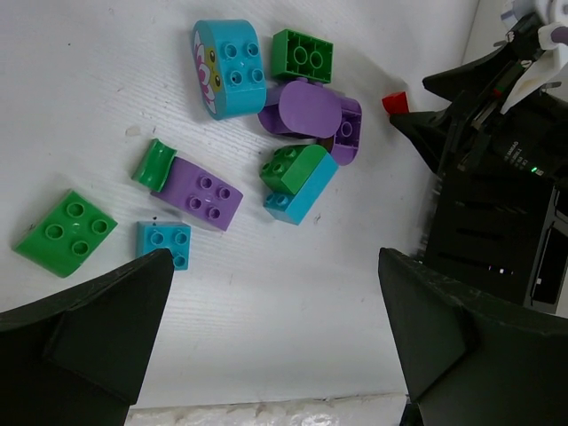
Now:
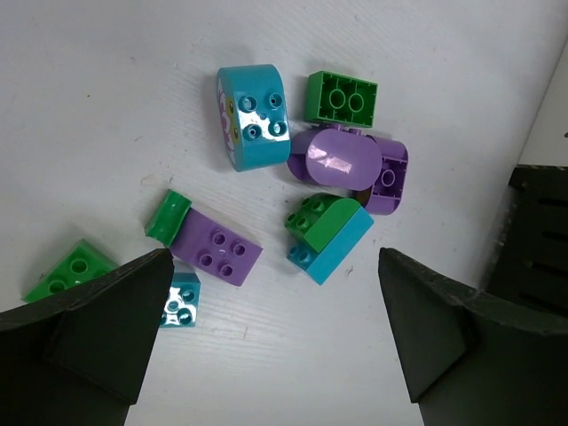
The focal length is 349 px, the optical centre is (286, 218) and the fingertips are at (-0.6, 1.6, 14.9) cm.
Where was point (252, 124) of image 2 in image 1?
[233, 71]
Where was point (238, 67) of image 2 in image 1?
[215, 20]
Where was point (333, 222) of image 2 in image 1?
[304, 167]
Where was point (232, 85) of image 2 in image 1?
[213, 35]
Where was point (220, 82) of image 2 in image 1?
[198, 35]
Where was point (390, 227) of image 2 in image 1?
[348, 178]
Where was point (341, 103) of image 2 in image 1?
[303, 59]
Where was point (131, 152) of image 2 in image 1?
[115, 102]
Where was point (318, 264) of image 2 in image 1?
[294, 206]
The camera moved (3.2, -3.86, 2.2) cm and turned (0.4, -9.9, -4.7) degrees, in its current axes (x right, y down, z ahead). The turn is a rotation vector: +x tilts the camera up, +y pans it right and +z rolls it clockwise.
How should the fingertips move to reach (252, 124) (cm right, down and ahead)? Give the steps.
Match in image 1: (233, 71)
Lens distortion: small
Corrected for the turn = (233, 71) rotated by (-0.4, 9.9, 4.7) degrees = (306, 74)
Disparity in x = 306 - 252 = 54 px
Pixels from centre = 306 - 286 = 20 px
Depth = (focal length * move right - pixels from centre * move ahead) / disparity = (349 * 3.2 - 20 * 2.2) / 54 = (1116.8 - 44) / 54 = 1072.8 / 54 = 19.9 cm
Right of the camera = (x - centre x) * depth / focal length = (252 - 286) * 19.9 / 349 = -1.9 cm
Down from the camera = (y - centre y) * depth / focal length = (124 - 218) * 19.9 / 349 = -5.4 cm
From the fingertips = (right, down, depth) - fingertips = (-1.9, -5.4, 19.9) - (-0.6, 1.6, 14.9) = (-1.3, -7.0, 5.0) cm
Between the fingers? no
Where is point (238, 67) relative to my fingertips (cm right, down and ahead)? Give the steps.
Match in image 1: (215, 20)
Lens distortion: small
Corrected for the turn = (215, 20) rotated by (-0.4, 9.9, 4.7) degrees = (292, 24)
Disparity in x = 292 - 238 = 54 px
Pixels from centre = 292 - 286 = 6 px
Depth = (focal length * move right - pixels from centre * move ahead) / disparity = (349 * 3.2 - 6 * 2.2) / 54 = (1116.8 - 13.2) / 54 = 1103.6 / 54 = 20.4 cm
Right of the camera = (x - centre x) * depth / focal length = (238 - 286) * 20.4 / 349 = -2.8 cm
Down from the camera = (y - centre y) * depth / focal length = (67 - 218) * 20.4 / 349 = -8.8 cm
From the fingertips = (right, down, depth) - fingertips = (-2.8, -8.8, 20.4) - (-0.6, 1.6, 14.9) = (-2.2, -10.4, 5.5) cm
Between the fingers? no
